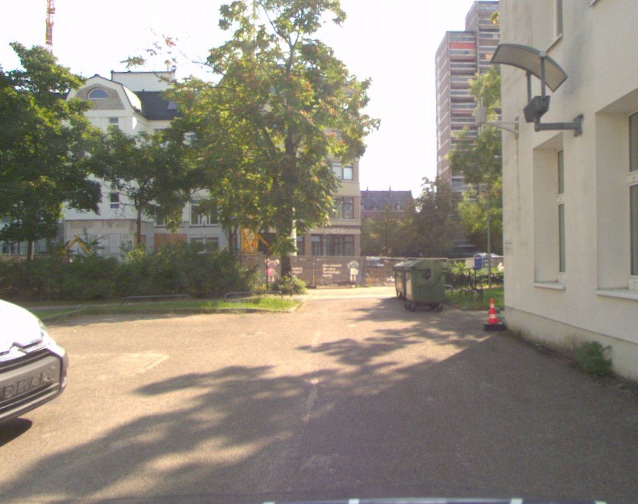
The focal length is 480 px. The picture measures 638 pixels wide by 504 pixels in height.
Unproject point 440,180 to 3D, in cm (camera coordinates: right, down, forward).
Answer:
(1605, -903, 6058)

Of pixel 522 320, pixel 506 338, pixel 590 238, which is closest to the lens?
pixel 590 238

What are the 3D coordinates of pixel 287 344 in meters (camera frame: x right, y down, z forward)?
(-0.52, 1.76, 9.22)

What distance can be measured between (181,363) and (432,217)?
60939 mm

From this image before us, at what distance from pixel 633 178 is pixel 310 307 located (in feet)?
38.2

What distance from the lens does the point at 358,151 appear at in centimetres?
2218

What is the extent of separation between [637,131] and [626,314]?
2.24 metres

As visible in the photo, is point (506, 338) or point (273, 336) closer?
point (506, 338)

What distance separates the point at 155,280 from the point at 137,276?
28.7 inches

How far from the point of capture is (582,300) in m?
5.98

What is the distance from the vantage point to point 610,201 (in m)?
5.70

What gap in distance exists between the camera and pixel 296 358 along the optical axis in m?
7.94

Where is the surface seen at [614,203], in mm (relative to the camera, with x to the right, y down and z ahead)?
(3703, -606, 5687)

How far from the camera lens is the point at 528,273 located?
25.8ft

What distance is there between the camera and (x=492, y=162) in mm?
21257

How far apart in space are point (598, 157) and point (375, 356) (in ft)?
15.3

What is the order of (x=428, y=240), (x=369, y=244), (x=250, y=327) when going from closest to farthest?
(x=250, y=327)
(x=428, y=240)
(x=369, y=244)

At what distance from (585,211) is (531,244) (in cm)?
185

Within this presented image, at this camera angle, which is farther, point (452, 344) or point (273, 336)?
point (273, 336)

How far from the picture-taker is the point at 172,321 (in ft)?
42.2

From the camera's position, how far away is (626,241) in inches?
223

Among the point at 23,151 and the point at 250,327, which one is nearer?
the point at 250,327

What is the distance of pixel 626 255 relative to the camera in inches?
224
